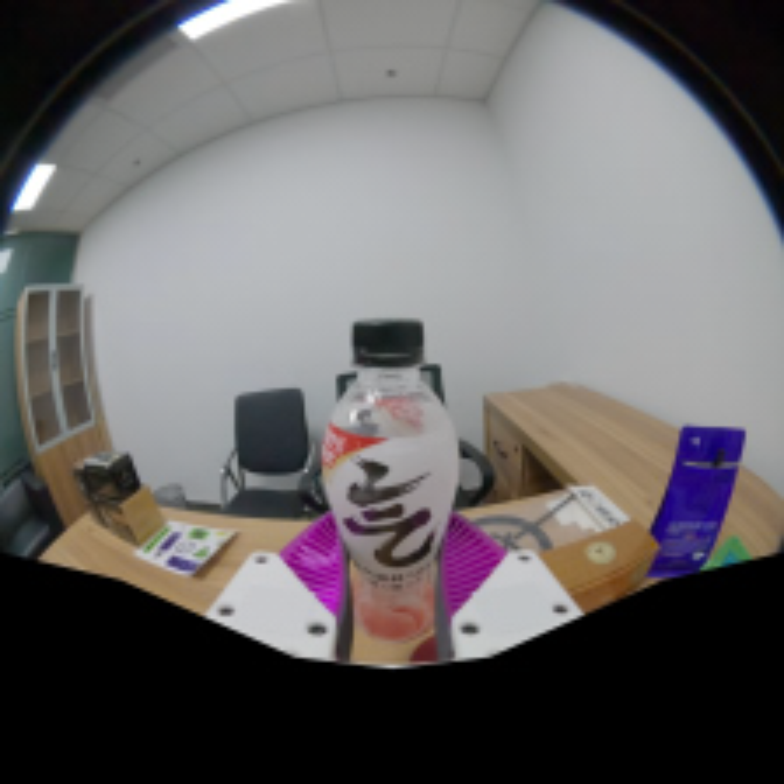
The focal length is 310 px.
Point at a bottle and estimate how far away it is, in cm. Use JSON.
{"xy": [390, 453], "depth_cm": 9.6}
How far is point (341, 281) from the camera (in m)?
1.452
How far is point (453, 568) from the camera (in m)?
0.094
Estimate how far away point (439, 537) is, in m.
0.114
